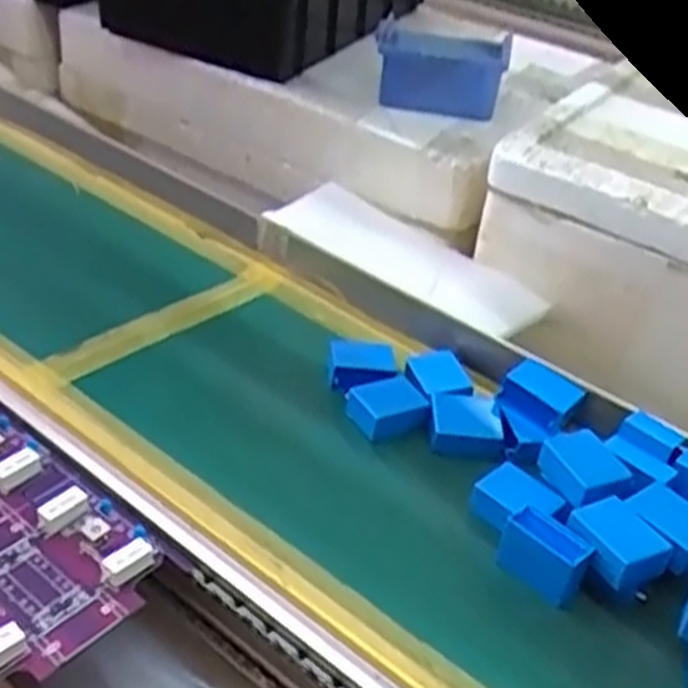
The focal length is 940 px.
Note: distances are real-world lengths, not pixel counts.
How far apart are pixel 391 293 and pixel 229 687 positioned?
25.1 cm

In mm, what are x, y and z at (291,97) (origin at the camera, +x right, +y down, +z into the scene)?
(-41, -189, 714)

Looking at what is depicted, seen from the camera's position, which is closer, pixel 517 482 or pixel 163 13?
pixel 517 482

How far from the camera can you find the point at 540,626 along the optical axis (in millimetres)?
412

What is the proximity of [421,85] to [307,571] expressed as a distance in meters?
0.411

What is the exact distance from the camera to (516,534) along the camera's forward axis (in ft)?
1.347

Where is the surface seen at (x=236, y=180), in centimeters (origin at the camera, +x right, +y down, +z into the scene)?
(-9.4, -14.2, 80.9)

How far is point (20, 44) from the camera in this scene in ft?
2.886

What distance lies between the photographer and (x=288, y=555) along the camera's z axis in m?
0.410

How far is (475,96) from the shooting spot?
27.17 inches

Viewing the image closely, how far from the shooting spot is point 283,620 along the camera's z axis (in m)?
0.403

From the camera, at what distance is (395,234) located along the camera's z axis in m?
0.662

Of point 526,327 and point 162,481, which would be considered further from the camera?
point 526,327

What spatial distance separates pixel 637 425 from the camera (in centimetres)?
46.7

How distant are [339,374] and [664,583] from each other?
196 mm

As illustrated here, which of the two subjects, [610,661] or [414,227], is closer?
[610,661]

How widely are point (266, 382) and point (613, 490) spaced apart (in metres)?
0.202

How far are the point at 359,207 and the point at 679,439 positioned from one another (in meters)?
0.320

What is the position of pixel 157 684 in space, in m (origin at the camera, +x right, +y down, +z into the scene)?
(-0.091, 0.167, 0.458)

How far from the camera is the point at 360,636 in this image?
0.390m

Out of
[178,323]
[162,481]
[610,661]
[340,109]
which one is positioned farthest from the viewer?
[340,109]

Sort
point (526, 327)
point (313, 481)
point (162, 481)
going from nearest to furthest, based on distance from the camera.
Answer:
1. point (162, 481)
2. point (313, 481)
3. point (526, 327)

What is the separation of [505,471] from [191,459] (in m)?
0.178
